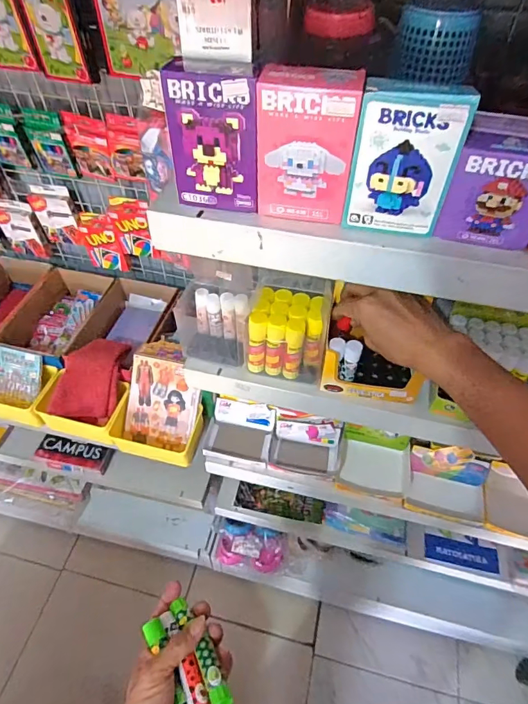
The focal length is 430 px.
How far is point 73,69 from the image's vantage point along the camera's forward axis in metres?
0.681

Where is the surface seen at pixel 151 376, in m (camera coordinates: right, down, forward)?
(-0.215, 0.046, 0.817)

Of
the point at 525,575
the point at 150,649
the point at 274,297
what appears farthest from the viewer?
the point at 525,575

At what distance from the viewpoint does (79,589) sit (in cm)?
133.5

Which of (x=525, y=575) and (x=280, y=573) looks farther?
(x=280, y=573)

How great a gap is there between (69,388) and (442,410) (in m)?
0.668

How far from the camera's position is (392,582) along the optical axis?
1159 millimetres

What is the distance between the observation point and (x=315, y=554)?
113.9cm

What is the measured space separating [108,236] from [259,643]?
1.184 meters

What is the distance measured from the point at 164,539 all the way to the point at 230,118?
4.016ft

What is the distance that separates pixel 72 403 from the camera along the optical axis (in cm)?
82.2

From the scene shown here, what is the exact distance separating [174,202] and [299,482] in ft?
1.901

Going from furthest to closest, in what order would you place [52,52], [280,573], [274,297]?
[280,573] → [52,52] → [274,297]

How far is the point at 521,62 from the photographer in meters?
0.509

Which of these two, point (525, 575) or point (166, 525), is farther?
point (166, 525)

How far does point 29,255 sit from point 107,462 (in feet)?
1.811

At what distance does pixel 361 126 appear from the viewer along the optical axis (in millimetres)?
329

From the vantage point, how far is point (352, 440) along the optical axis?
849 mm

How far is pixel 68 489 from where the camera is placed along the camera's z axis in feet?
4.203

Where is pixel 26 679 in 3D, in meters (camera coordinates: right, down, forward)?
(-0.668, 0.918, 1.204)

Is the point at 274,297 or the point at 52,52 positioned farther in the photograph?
the point at 52,52

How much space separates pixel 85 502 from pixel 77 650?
435mm

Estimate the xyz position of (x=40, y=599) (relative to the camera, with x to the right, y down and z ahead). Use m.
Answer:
(-0.678, 0.750, 1.299)
